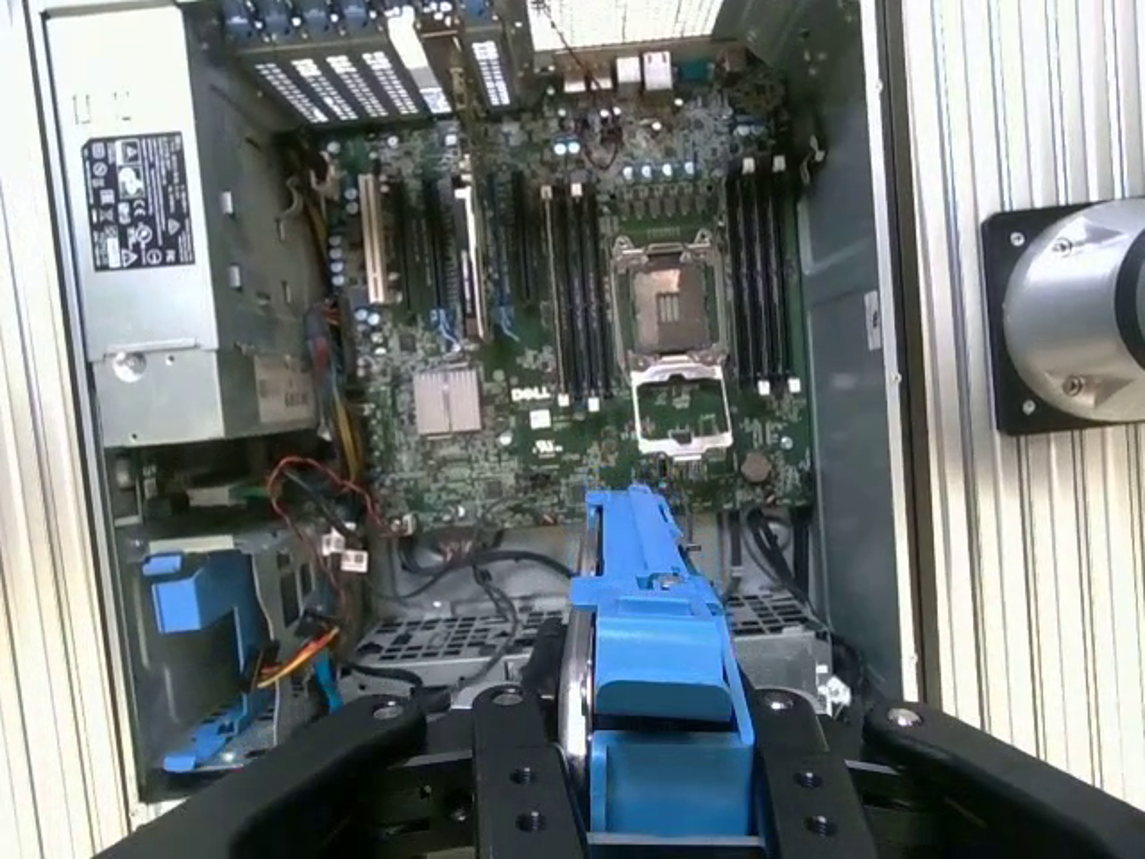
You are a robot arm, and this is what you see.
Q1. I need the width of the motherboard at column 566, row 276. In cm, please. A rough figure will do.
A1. Approximately 31 cm.

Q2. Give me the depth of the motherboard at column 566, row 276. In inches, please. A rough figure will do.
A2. Approximately 19 in.

